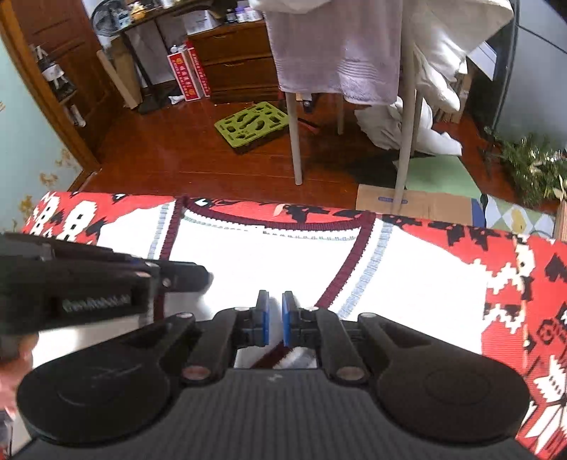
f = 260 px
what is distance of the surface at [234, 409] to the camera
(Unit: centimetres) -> The depth is 4.4cm.
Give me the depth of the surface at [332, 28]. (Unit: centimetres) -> It's roughly 37.8cm from the lens.
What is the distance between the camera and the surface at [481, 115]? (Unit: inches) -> The depth is 35.0in.
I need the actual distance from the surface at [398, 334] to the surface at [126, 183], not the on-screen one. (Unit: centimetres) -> roughly 142.5cm
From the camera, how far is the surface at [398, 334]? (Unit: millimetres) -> 73mm.
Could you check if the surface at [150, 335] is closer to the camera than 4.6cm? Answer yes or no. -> no
